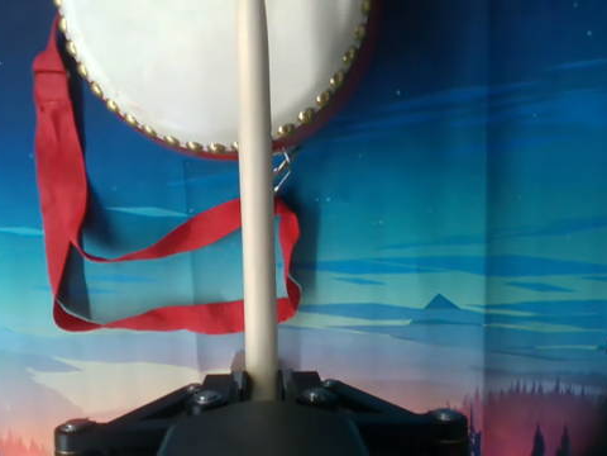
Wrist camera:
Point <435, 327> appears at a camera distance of 44.7 cm.
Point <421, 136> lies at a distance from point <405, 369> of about 17.9 cm.
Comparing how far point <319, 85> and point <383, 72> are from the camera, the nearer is point <319, 85>.
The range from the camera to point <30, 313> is 42.6 cm.
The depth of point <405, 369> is 45.2 cm.
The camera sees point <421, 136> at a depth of 41.9 cm.
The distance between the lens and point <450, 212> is 43.1 cm.
